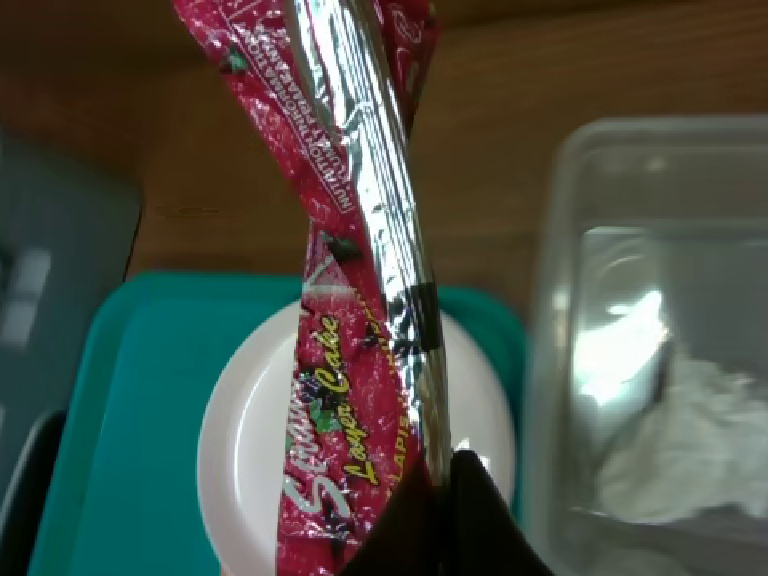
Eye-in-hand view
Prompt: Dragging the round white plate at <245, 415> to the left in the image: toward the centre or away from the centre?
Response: away from the centre

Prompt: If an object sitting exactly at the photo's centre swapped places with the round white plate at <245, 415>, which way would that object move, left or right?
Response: left

